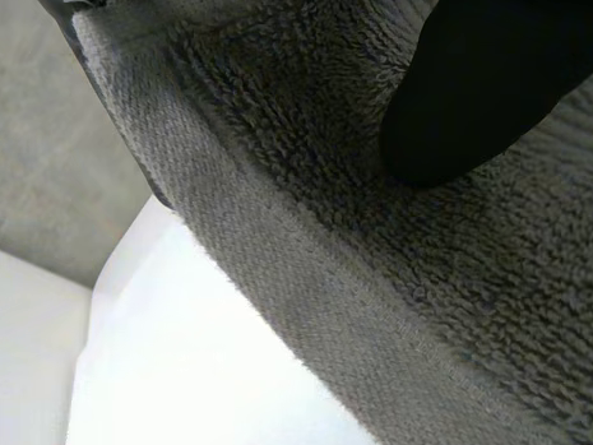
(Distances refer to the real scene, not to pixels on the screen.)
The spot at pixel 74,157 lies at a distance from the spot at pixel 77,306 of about nineteen centimetres.
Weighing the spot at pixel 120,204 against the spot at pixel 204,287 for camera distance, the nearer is the spot at pixel 204,287.
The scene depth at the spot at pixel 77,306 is sixty-four centimetres.
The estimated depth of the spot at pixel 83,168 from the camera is sixty-four centimetres.
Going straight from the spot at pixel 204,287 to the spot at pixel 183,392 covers eight centimetres.
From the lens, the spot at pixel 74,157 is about sixty-three centimetres away.
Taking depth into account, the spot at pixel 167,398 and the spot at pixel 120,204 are thirty-eight centimetres apart.
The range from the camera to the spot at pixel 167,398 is thirty-five centimetres.
